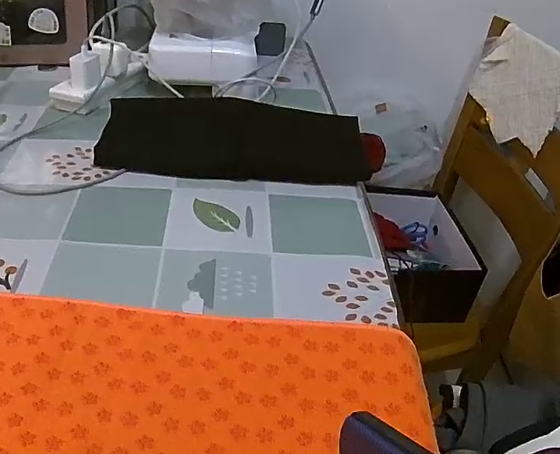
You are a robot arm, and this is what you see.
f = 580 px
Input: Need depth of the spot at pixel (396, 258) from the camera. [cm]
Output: 94.6 centimeters
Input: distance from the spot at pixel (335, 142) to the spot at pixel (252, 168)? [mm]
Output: 111 millimeters
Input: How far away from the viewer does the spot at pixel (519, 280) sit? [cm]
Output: 91.4 centimeters
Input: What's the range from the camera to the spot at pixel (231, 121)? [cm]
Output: 68.0 centimeters
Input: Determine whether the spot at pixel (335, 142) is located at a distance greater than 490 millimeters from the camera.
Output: yes
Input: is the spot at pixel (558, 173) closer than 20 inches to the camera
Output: no
